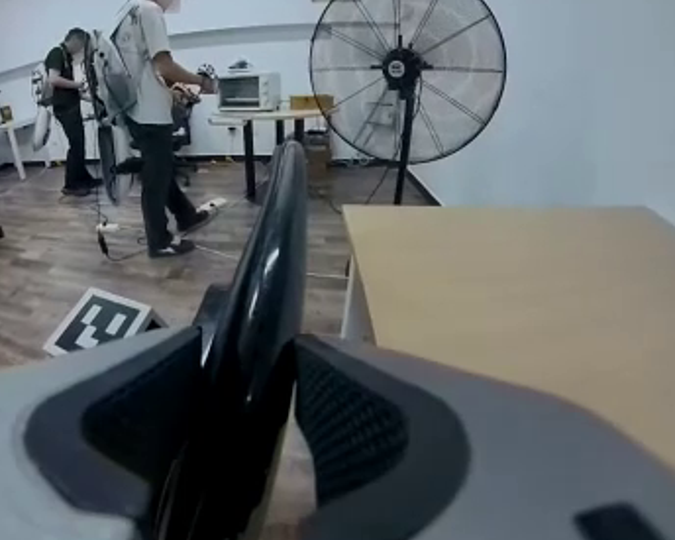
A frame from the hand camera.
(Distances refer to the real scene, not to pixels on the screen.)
For the log: distance between the spot at pixel <36, 52> and the spot at pixel <232, 236>? 3.65 m
Given 0.6 m, is the pedestal fan @ <409, 65> nearer the camera than that? (Y/N) N
Say which is more distant from the camera: the spot at pixel <301, 40> or the spot at pixel <53, 209>. The spot at pixel <301, 40>
How far is the spot at pixel <232, 236> from me, looking through this camera? 1.91 m
